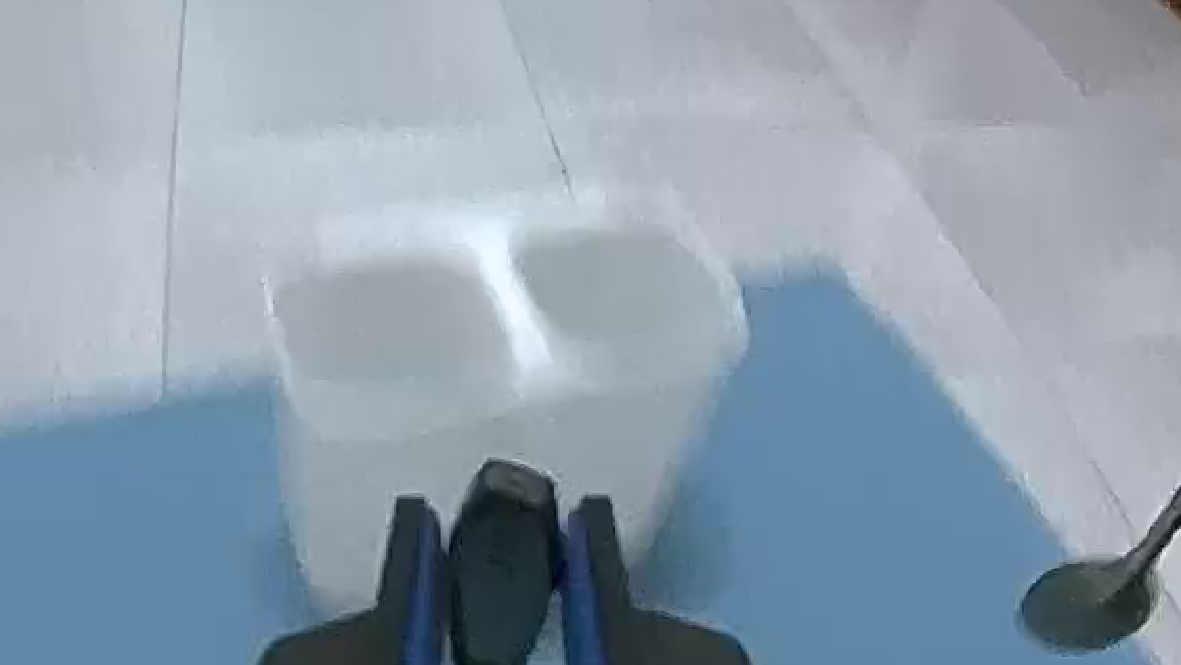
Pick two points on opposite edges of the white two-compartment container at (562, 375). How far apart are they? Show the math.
Actual size ≈ 14.8 cm
Edges: (283, 428), (743, 342)
Apparent size = sqrt((743 - 283)^2 + (428 - 342)^2) = 468 px
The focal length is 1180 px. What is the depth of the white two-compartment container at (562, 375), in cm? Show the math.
Distance from the camera = focal length * actual size / apparent size = 1180 * 14.8 / 468 = 37.3 cm
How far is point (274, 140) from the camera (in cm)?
150.2
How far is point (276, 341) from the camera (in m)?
0.353
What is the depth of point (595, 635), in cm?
9.6
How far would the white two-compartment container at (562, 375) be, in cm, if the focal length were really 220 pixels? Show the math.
Distance from the camera = focal length * actual size / apparent size = 220 * 14.8 / 468 = 7.0 cm
